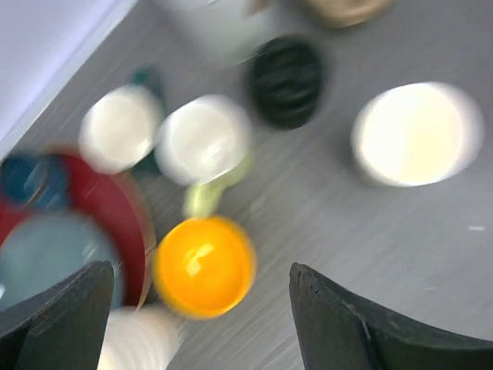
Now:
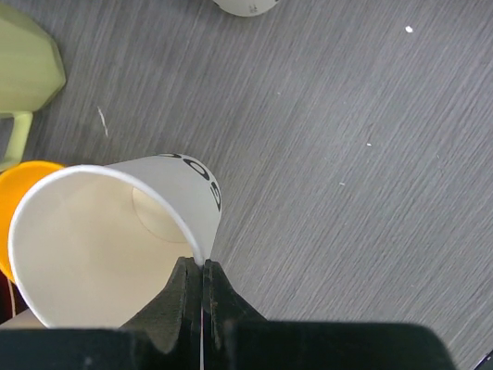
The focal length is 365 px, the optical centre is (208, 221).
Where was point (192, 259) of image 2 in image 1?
on the gripper
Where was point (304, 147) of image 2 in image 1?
[385, 273]
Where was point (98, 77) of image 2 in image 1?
[265, 179]
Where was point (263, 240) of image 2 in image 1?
hidden
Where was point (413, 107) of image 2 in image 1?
[466, 275]
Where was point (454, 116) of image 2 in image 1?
[492, 290]
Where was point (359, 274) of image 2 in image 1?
out of view
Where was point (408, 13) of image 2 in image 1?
[477, 218]
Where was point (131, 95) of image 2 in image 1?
[282, 198]
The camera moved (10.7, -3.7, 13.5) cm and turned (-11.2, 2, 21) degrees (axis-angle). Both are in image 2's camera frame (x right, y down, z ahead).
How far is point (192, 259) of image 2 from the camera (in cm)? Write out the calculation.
In image 1: it moves with the camera, so can't triangulate
Depth ≈ 14.1 cm
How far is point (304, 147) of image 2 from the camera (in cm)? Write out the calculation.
In image 1: (385, 273)
Lens distortion: small
With the camera's turn undone = (385, 273) rotated by (11.2, -2, -21) degrees = (365, 139)
Parallax in x = 365 − 304 = 61 px
Pixels from centre = 365 − 208 = 157 px
Depth = (focal length × move right − pixels from centre × move ahead) / parallax = (365 × 10.7 − 157 × 13.5) / 61 = (3905.5 − 2119.5) / 61 = 1786 / 61 = 29.3 cm
